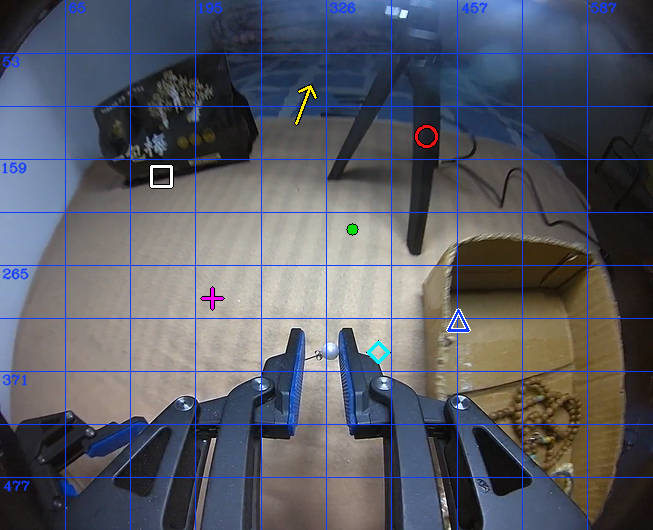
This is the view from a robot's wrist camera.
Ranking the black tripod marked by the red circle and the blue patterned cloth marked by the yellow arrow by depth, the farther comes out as the blue patterned cloth.
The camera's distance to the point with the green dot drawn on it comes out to 21.6 centimeters.
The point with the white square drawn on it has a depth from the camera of 29.0 centimeters.
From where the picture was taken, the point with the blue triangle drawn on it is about 15.8 centimeters away.
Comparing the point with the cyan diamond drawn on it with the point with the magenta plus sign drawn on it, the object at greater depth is the point with the magenta plus sign drawn on it.
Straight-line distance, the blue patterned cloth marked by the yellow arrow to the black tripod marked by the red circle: 42.0 centimeters.
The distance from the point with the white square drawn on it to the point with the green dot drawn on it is 28.8 centimeters.
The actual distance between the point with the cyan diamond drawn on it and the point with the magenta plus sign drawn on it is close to 13.6 centimeters.
